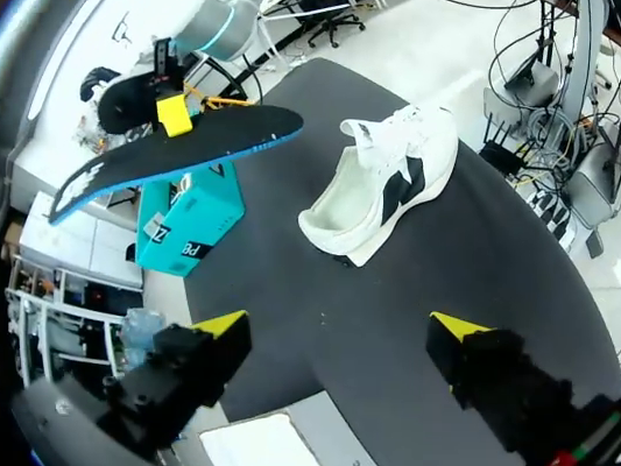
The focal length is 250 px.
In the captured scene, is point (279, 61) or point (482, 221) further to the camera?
point (279, 61)

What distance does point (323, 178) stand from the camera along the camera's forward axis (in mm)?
454

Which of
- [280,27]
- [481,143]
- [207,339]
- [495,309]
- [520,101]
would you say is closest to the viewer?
[207,339]

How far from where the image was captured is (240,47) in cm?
32.7

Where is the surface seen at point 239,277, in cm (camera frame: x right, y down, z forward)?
(-15.1, 9.4, 49.9)

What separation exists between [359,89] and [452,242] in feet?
1.319

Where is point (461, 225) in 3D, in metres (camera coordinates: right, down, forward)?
(0.211, -0.010, 0.297)

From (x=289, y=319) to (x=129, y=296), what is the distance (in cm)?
311.0

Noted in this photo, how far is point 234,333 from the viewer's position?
0.301 feet

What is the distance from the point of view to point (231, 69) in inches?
98.53

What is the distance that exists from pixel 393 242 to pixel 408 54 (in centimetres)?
182.4

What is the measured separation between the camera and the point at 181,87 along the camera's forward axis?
0.210m

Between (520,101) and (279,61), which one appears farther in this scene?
(279,61)

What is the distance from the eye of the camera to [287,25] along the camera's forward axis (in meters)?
2.210

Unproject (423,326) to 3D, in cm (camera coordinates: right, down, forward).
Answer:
(14.9, 12.8, 28.8)

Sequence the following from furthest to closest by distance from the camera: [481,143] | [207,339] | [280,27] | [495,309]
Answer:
1. [280,27]
2. [481,143]
3. [495,309]
4. [207,339]

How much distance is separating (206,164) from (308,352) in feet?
1.087

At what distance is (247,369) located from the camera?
1.388ft

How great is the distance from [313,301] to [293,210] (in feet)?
0.585

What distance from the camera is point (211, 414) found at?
4.758ft

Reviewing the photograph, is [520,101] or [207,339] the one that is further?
[520,101]

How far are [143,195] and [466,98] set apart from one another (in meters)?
1.627

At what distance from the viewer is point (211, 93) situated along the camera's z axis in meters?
2.640
